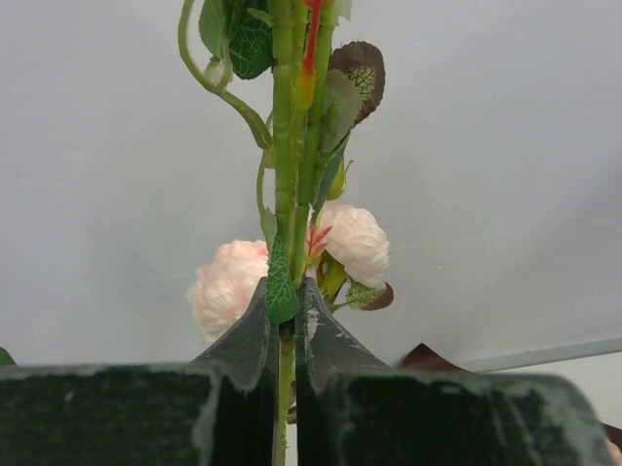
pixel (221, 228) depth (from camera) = 445 millimetres
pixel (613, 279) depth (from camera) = 614 millimetres
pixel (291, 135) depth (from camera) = 98 millimetres
